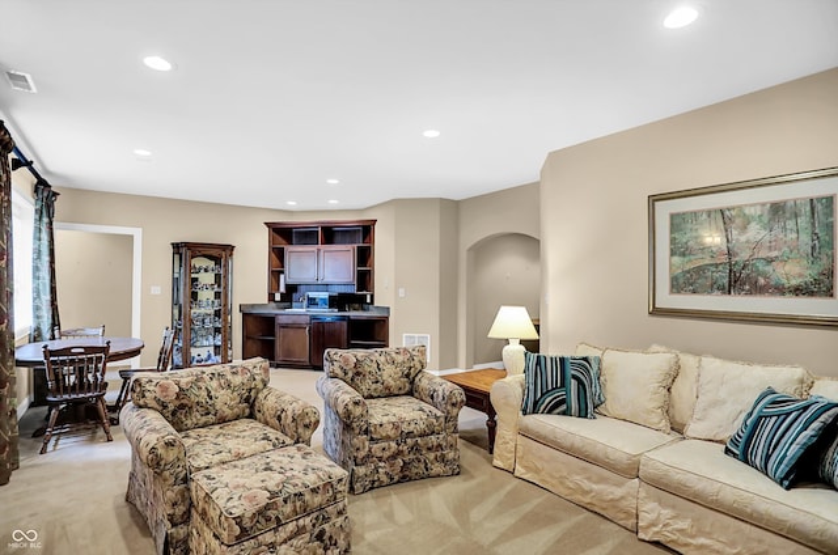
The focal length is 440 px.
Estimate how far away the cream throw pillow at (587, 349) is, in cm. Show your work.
Edges: (575, 349), (603, 351)
Physical size ≈ 21.2 cm
Size in pixels = √((603 − 575)² + (351 − 349)²) = 28 px
Depth = focal length × physical size / size in pixels = 440 × 21.2 / 28 = 333.1 cm
